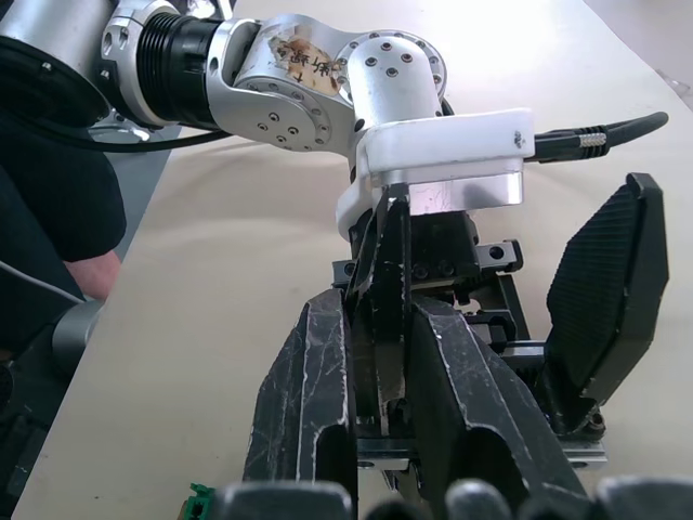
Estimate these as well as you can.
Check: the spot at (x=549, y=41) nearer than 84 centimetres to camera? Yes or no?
yes
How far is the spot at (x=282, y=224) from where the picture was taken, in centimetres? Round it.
25 centimetres
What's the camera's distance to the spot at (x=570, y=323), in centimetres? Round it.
10 centimetres
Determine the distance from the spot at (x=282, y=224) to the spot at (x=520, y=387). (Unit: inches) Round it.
8 inches
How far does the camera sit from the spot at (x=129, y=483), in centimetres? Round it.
17 centimetres
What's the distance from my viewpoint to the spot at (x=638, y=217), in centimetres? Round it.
8 centimetres
